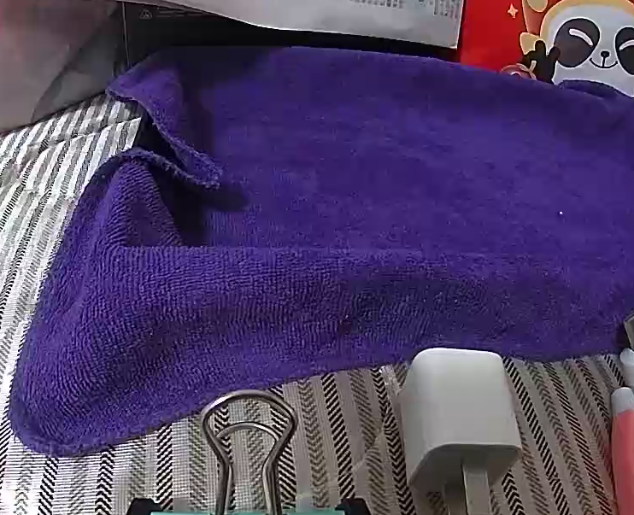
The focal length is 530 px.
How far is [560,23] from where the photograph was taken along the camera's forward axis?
31.5cm

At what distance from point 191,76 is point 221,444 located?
0.213m

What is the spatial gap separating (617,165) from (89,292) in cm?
33.7

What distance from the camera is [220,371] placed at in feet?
0.450

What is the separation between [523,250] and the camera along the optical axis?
212 millimetres

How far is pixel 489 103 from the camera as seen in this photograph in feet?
1.046

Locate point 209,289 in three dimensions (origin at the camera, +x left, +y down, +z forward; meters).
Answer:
(0.027, 0.008, 0.130)

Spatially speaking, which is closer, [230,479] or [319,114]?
[230,479]

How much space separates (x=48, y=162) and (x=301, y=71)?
0.489 feet

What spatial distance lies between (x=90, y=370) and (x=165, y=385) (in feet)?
0.068

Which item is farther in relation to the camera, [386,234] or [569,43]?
[569,43]

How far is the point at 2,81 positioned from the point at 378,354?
0.826 ft

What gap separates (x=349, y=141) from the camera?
269 mm

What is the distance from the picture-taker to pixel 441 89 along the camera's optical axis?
31.2 centimetres

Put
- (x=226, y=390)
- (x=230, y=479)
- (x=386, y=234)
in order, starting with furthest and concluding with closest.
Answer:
(x=386, y=234)
(x=226, y=390)
(x=230, y=479)

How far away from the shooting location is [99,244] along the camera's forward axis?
0.133m

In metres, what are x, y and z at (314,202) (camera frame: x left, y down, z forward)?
(0.001, -0.023, 0.218)

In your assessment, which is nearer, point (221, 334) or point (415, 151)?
point (221, 334)

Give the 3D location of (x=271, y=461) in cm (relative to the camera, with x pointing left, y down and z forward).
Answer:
(1.1, 5.1, 12.4)

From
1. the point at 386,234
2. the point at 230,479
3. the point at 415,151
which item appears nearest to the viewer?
the point at 230,479

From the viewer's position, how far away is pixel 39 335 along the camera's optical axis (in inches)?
5.12

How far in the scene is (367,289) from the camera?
0.141 metres

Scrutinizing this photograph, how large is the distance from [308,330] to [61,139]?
210mm
